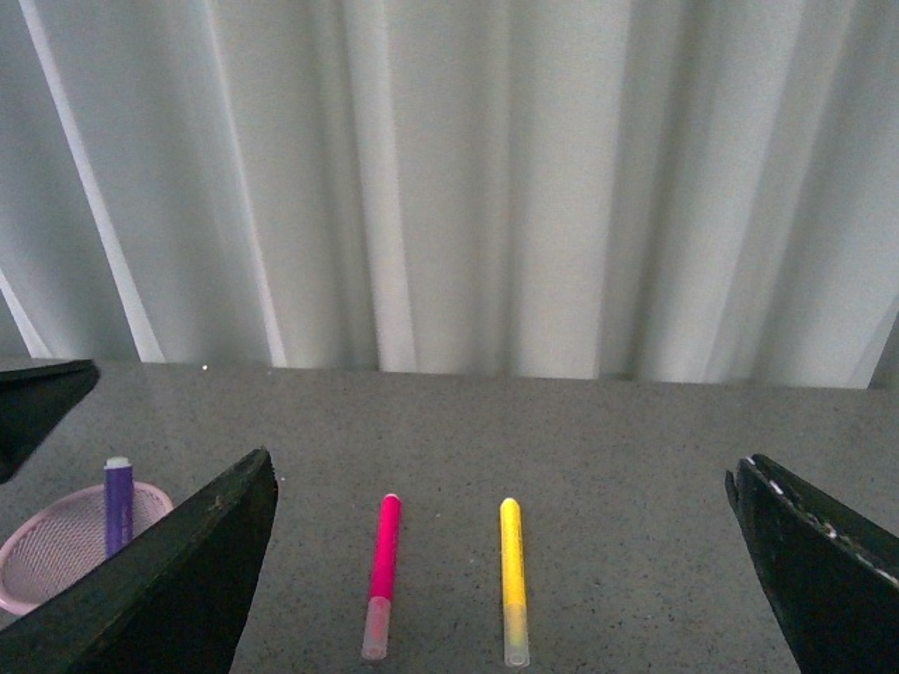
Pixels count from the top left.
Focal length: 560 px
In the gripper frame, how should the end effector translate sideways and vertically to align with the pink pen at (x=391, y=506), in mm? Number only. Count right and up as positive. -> [-57, -276]
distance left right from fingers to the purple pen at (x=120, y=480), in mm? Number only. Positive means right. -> -212
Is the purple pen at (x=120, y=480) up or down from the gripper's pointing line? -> down
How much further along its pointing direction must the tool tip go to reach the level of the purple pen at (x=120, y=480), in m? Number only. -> 0.178
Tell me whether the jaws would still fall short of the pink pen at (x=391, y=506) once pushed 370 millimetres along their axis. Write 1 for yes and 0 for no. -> 0
